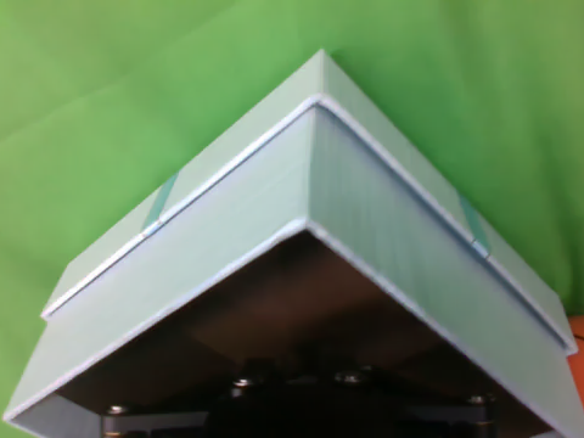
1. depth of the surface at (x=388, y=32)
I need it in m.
0.175 metres from the camera.
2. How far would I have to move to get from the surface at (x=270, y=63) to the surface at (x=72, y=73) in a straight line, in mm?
It comes to 69 millimetres.
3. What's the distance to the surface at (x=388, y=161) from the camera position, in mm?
About 163 millimetres from the camera.
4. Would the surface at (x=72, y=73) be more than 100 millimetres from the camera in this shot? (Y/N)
Y
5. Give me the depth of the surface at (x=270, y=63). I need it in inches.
Estimated at 7.3 inches.
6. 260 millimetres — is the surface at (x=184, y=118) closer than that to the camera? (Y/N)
Y
